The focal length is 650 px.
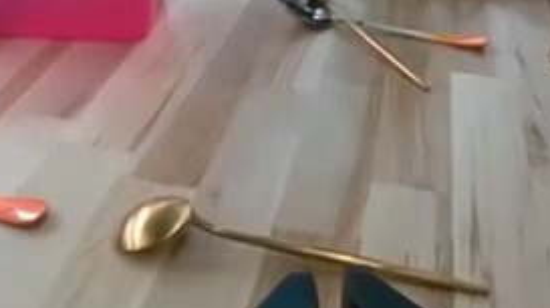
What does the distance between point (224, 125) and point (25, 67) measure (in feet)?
0.509

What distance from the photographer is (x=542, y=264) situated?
307 mm

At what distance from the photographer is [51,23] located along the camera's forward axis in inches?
18.60

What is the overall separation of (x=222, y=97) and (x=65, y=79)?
0.347 ft

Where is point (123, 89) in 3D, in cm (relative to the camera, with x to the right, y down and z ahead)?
(-9.8, -4.1, 42.7)

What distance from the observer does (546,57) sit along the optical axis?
0.491 m

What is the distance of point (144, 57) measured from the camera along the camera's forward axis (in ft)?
1.527

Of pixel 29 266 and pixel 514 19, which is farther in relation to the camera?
pixel 514 19

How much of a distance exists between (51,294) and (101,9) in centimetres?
25.0

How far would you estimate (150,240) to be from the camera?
0.304 m

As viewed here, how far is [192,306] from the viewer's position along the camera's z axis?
27.6cm

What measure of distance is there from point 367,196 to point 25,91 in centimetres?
23.0

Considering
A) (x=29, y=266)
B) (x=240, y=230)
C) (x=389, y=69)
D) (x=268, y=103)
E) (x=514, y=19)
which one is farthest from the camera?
(x=514, y=19)

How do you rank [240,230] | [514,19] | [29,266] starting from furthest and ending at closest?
[514,19] > [240,230] > [29,266]

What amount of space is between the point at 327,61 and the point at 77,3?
181 mm

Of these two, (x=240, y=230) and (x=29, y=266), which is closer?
(x=29, y=266)

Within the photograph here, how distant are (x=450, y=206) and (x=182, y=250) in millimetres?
141

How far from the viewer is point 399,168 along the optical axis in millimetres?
368

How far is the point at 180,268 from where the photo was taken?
29.6 centimetres

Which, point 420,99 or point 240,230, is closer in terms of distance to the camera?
point 240,230

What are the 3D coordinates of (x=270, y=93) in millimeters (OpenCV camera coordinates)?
(-3, -39, 429)

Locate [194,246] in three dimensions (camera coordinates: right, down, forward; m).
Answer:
(-0.038, 0.044, 0.308)

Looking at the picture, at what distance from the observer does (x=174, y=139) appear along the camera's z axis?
0.382 meters
